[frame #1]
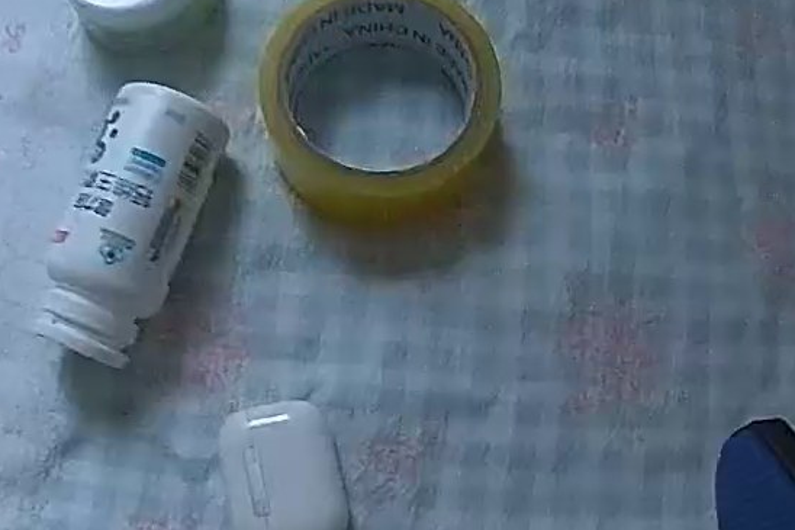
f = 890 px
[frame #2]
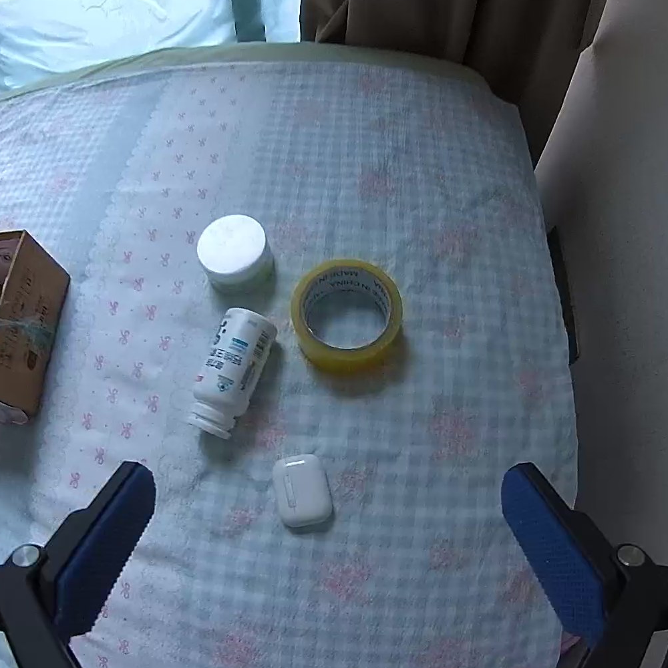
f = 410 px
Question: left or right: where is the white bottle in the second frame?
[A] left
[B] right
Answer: [A]

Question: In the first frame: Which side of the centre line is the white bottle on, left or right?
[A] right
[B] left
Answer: [B]

